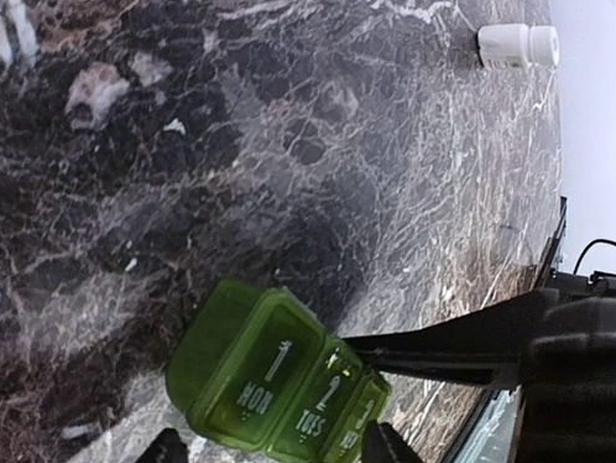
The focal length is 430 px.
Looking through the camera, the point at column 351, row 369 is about 130 millimeters away.
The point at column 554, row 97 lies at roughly 492 millimeters from the camera.
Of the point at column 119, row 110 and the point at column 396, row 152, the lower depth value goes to the point at column 119, row 110.
